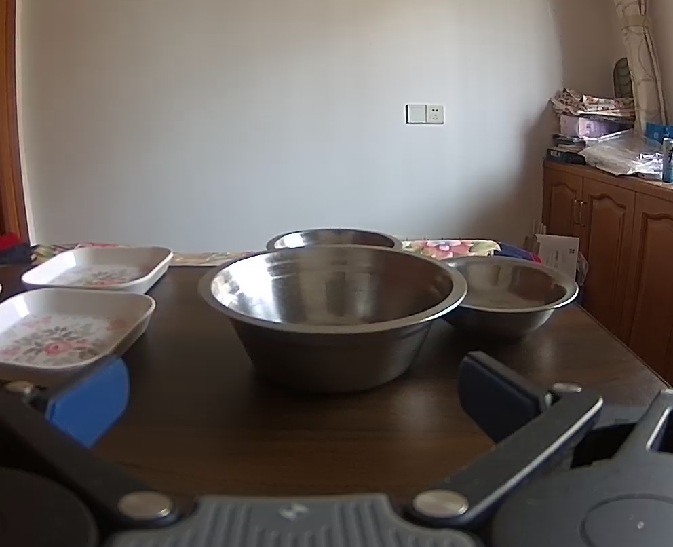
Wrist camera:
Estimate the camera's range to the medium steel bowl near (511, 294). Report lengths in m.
0.4 meters

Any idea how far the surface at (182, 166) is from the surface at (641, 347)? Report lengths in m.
2.0 meters

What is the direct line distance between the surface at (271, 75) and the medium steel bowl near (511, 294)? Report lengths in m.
1.9 meters

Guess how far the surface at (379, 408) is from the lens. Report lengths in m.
0.3 meters

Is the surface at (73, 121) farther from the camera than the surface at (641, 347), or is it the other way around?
the surface at (73, 121)

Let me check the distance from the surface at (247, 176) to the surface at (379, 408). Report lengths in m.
2.0 meters

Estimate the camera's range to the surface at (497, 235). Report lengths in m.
2.3 meters

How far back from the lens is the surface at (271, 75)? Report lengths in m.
2.1 meters

